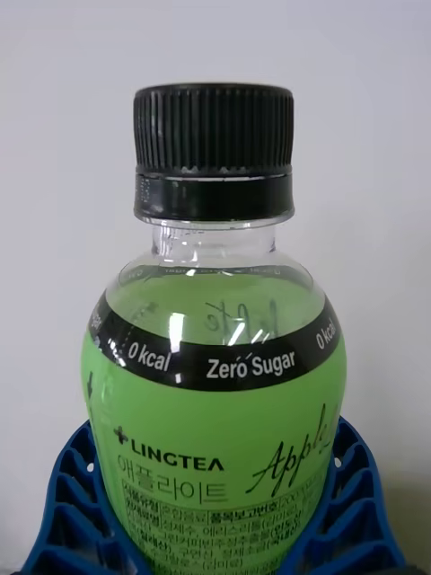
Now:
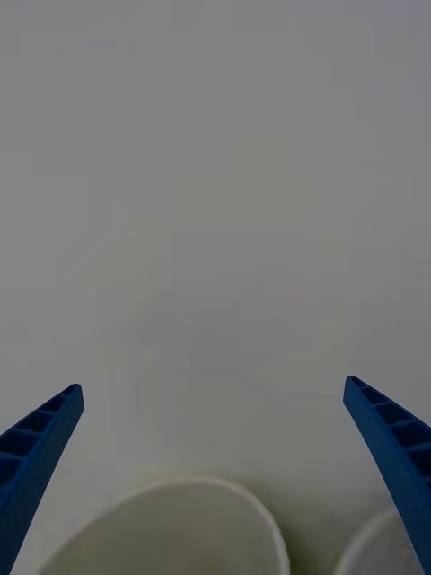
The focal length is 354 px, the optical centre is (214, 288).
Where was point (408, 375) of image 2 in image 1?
out of view
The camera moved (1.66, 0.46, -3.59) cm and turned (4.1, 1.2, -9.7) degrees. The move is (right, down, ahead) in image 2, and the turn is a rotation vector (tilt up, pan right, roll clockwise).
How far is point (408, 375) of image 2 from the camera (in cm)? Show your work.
In image 1: out of view, so can't triangulate
Depth ≈ 24.5 cm
